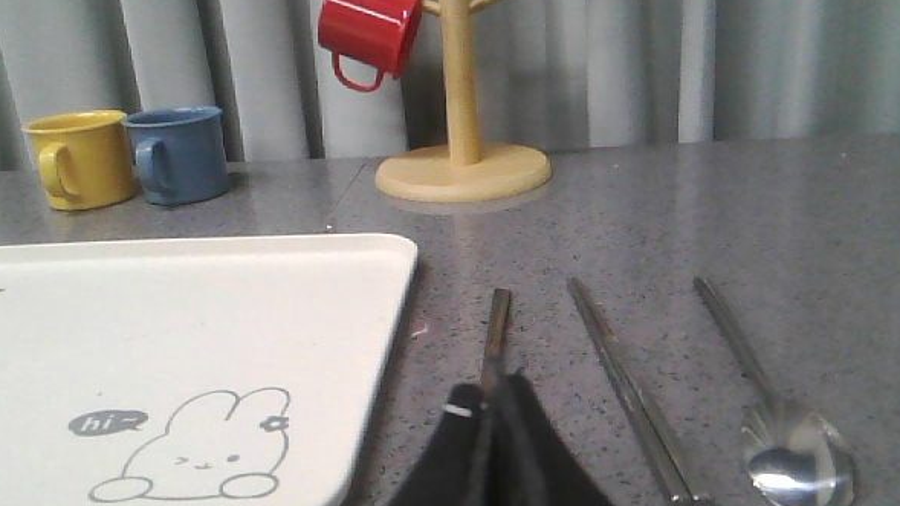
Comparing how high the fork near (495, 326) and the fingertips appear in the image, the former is higher.
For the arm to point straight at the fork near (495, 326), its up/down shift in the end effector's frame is 4 in down.
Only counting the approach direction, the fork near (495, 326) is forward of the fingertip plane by 9 in.
